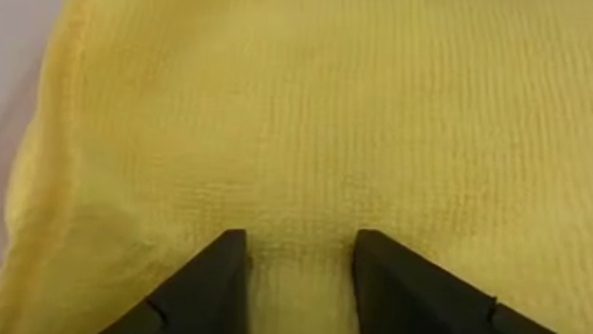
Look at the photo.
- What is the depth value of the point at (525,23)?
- 144 mm.
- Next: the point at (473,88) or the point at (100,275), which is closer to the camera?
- The point at (100,275).
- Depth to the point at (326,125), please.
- 127 mm.
